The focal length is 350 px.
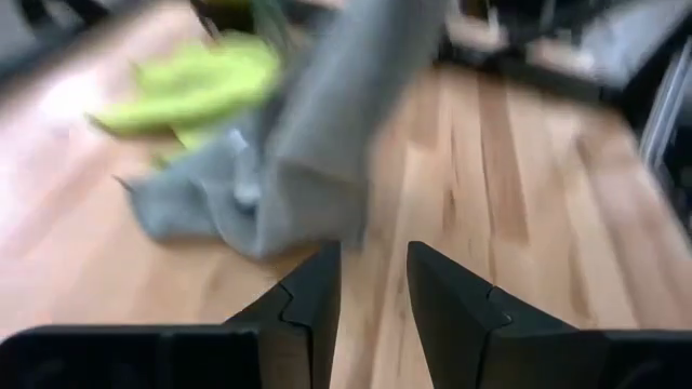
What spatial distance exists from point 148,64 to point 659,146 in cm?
67.0

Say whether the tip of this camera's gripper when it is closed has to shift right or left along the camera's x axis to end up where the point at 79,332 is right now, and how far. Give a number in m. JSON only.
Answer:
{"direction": "left", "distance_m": 0.037}

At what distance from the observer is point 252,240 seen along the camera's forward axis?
0.27 m

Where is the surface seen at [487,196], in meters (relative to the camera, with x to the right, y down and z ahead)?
(0.147, -0.001, 0.371)

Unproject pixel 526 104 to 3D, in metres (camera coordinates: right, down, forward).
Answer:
(0.260, -0.136, 0.508)

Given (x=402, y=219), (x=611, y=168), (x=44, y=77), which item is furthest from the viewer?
(x=611, y=168)

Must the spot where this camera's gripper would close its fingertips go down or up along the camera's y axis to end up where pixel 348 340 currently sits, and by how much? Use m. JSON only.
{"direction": "down", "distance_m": 0.085}

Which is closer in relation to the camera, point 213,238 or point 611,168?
point 213,238

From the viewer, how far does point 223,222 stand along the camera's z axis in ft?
0.91

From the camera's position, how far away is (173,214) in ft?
0.93

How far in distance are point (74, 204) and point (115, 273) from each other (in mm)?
79

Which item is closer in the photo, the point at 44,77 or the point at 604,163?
the point at 44,77

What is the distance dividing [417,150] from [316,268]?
337 mm

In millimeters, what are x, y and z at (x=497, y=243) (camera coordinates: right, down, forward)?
(143, 44, 333)

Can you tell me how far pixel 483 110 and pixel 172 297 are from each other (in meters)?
0.43

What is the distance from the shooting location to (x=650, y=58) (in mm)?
478

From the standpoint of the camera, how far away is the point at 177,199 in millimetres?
286

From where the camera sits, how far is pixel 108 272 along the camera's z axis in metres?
0.26

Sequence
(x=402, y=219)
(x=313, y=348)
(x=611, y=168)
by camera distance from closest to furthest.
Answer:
(x=313, y=348), (x=402, y=219), (x=611, y=168)

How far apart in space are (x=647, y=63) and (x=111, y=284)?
0.68 meters

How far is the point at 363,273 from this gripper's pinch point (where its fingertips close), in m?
0.18

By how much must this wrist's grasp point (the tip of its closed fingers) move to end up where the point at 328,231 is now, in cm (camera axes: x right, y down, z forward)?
(-2.5, 0.6, 14.9)

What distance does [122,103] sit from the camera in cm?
36.8

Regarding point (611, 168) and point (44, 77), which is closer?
point (44, 77)

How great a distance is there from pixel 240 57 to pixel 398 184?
0.23 m

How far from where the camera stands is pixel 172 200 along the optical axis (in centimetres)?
28.6

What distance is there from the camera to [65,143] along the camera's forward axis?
0.32m
